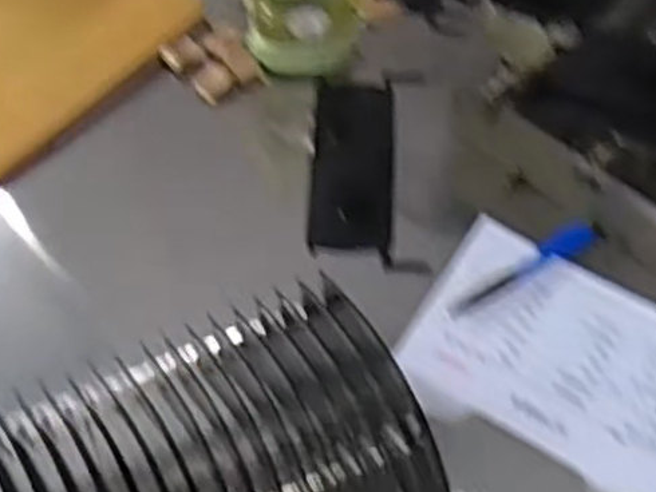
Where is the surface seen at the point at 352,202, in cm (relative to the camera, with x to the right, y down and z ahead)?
(2.0, -3.5, 77.3)

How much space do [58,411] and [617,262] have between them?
14.94 inches

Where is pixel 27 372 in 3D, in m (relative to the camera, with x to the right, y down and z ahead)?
(-0.188, 0.079, 0.617)

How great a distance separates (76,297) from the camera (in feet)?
2.103

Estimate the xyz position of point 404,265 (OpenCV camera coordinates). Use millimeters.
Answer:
(51, 13, 648)

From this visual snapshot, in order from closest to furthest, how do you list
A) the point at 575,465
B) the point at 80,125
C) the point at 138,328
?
1. the point at 575,465
2. the point at 138,328
3. the point at 80,125

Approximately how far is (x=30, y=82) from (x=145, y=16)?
103 millimetres

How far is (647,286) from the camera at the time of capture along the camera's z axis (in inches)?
25.73

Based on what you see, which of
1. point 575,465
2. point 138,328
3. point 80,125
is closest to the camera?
point 575,465

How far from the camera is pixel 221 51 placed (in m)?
0.742

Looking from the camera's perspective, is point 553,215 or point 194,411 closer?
point 194,411

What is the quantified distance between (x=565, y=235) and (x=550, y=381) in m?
0.112

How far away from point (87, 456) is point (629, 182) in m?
0.381

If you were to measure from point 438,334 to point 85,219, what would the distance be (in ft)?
0.828

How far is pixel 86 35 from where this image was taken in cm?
73.2

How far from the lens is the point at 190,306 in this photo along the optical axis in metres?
0.646

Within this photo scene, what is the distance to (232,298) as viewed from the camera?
2.124 ft

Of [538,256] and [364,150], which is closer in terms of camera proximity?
[538,256]

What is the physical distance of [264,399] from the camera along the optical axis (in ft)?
2.053

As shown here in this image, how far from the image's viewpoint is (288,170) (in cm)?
68.1

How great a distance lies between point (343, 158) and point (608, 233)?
22.1 centimetres

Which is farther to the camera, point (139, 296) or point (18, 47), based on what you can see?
point (18, 47)

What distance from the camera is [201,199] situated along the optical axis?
67.8cm
